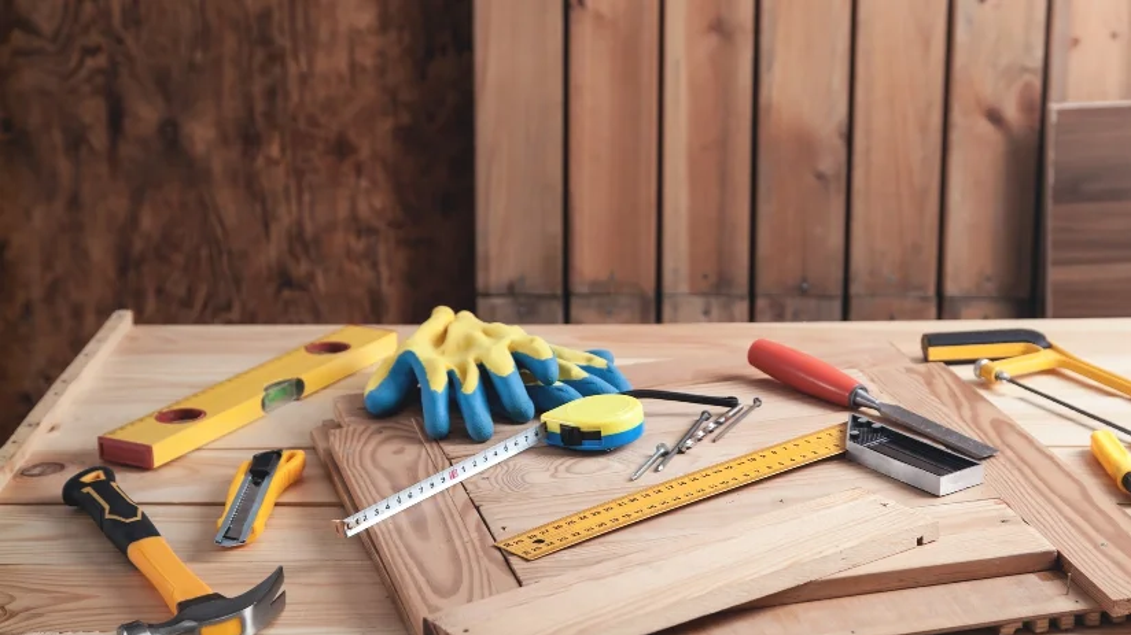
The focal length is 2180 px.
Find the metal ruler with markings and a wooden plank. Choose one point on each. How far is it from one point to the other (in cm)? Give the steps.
Metal ruler with markings: at (677, 493), depth: about 182.7 cm
Wooden plank: at (840, 626), depth: about 163.5 cm
Difference across the image: about 15.3 cm
Depth difference = 182.7 - 163.5 = 19.2 cm
Distance = sqrt(difference across the image^2 + depth difference^2) = sqrt(15.3^2 + 19.2^2) = 24.6 cm
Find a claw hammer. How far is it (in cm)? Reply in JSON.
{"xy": [169, 579], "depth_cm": 170.0}
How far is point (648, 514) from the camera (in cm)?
178.7
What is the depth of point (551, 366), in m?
2.036
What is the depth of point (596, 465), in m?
1.907
